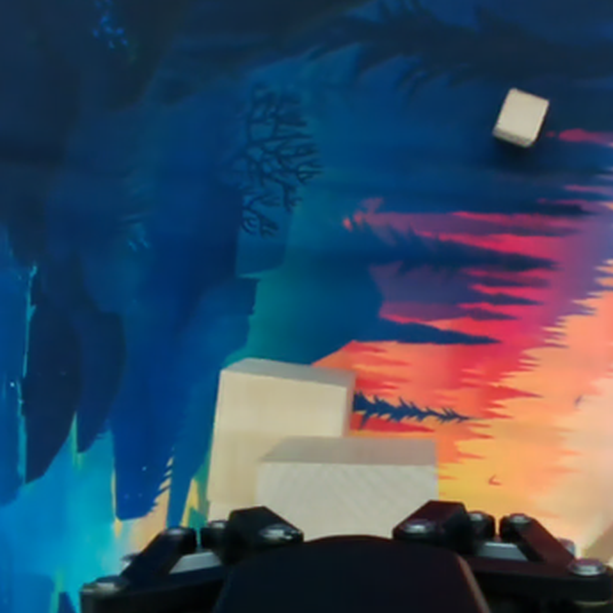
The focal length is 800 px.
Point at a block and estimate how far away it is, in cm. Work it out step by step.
Position in the image: (526, 107)
Endpoints: (511, 143), (530, 95)
Size in the image = sqrt((530 - 511)^2 + (143 - 95)^2) = 52 px
True size ≈ 2.4 cm
Distance from the camera = focal length * true size / size in the image = 800 * 2.4 / 52 = 36.9 cm
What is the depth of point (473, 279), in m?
0.419
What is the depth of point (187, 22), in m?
0.423
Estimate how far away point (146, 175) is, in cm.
42.7
